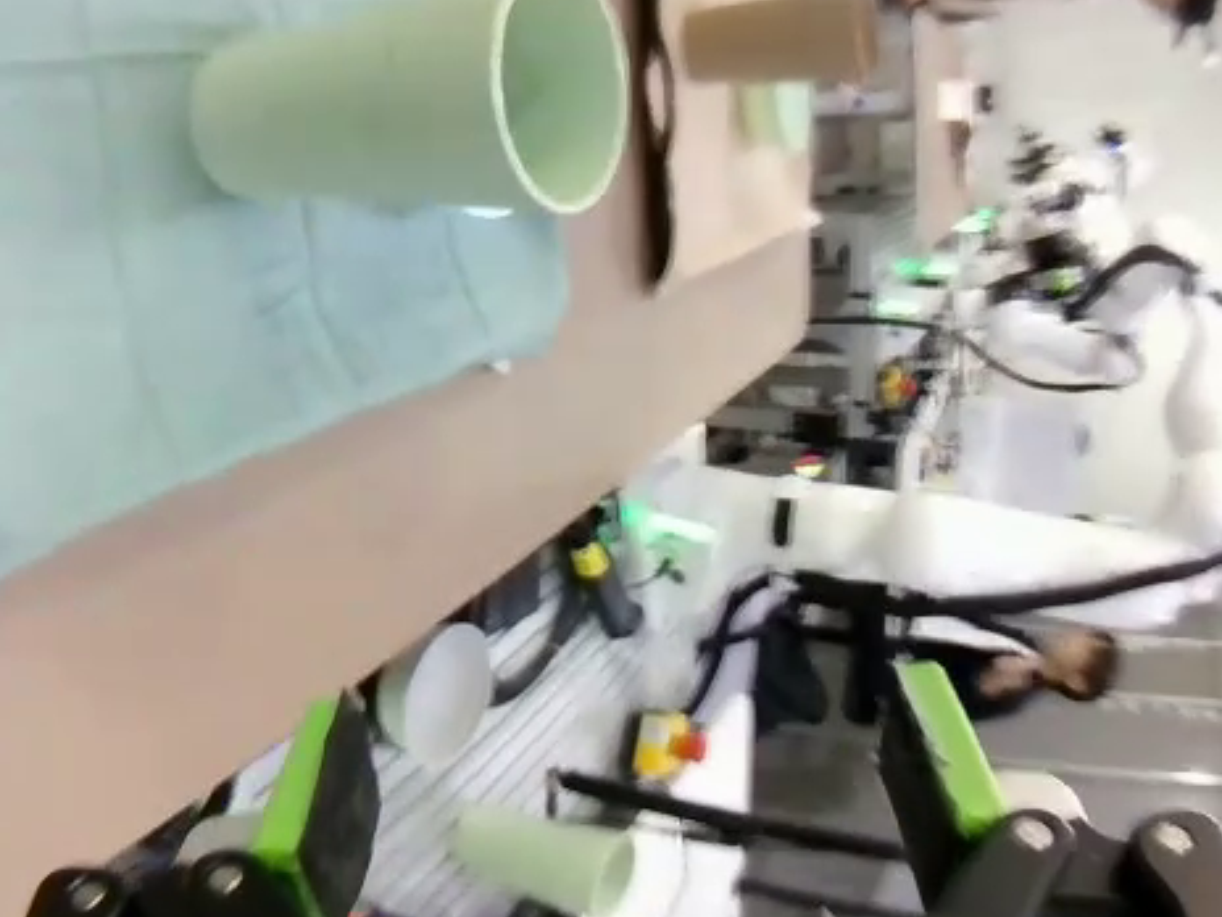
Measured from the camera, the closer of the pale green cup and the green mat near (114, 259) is the pale green cup.
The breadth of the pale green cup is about 2.8 in.
